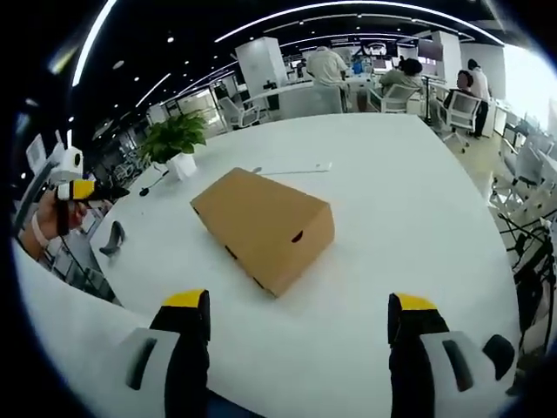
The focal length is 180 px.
What distance is point [271, 319] from the camera at?
25.6 cm
Please report the distance between the lens and the white table at [409, 218].
32.2 cm
Seen from the camera, which is farther off, point [382, 291] or point [372, 117]?
point [372, 117]
Give me the direct distance from the shut shoe box at [263, 225] to the white table at [409, 218].
29.0 cm
